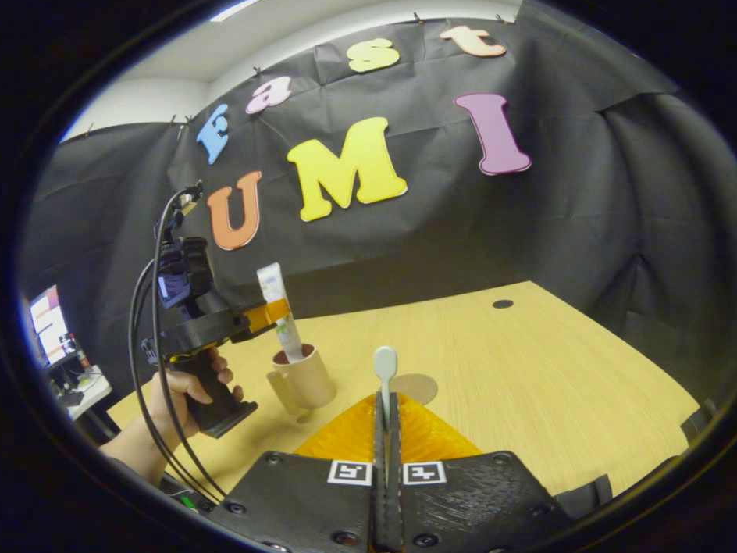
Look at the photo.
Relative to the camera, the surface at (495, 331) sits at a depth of 17.2 inches.
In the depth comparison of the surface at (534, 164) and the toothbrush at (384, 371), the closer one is the toothbrush at (384, 371).
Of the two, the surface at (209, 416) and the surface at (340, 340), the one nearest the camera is the surface at (209, 416).
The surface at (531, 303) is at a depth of 19.8 inches.
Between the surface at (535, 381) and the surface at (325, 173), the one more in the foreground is the surface at (535, 381).
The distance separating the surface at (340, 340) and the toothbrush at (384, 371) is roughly 18.9 inches.
